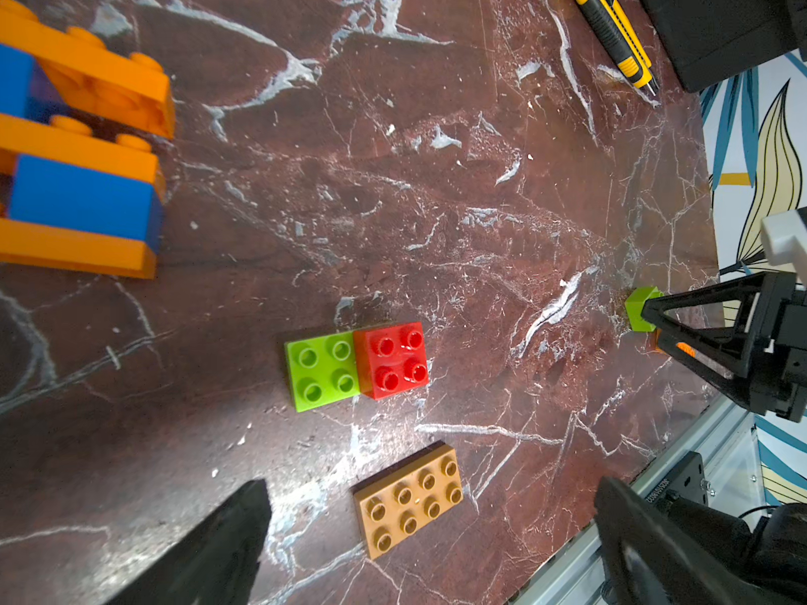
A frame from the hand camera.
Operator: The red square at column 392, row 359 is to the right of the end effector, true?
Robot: no
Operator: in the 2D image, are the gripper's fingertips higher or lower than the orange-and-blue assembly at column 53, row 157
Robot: lower
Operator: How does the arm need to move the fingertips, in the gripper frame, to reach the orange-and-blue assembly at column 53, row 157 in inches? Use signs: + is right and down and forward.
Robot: [-4.6, -3.1, 2.0]
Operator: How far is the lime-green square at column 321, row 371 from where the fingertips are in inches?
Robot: 3.6
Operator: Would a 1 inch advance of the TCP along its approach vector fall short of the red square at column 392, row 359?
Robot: yes
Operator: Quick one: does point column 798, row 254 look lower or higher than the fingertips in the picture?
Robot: higher
